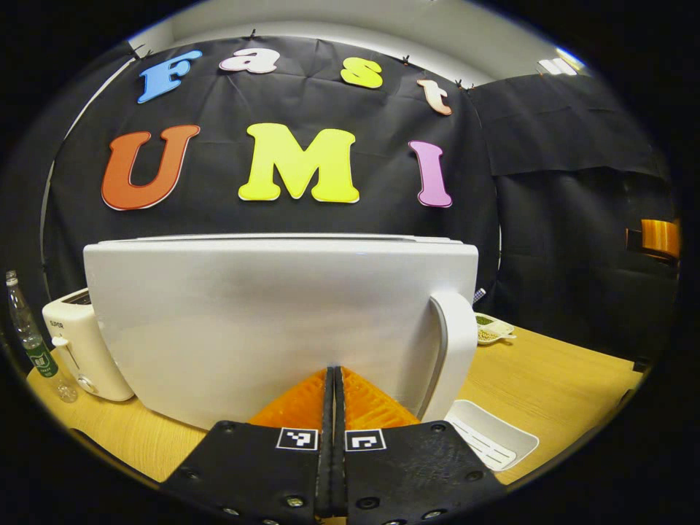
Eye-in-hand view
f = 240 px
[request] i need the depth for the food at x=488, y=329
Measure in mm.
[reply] 463 millimeters
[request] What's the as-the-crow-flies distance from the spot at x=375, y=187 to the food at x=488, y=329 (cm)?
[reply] 56.0 centimeters
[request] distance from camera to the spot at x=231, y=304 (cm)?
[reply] 11.3 centimeters
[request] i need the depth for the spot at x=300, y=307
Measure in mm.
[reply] 122 millimeters
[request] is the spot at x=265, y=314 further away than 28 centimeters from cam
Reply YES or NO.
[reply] NO
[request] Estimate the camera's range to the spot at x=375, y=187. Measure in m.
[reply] 0.687 meters
